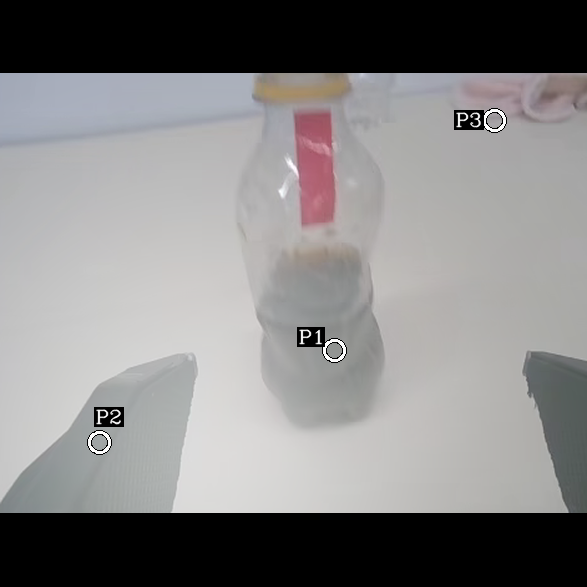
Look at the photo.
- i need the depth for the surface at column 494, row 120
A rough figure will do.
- 56 cm.
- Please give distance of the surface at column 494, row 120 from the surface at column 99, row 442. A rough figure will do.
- 60 cm.
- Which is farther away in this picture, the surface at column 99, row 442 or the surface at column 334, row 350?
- The surface at column 334, row 350.
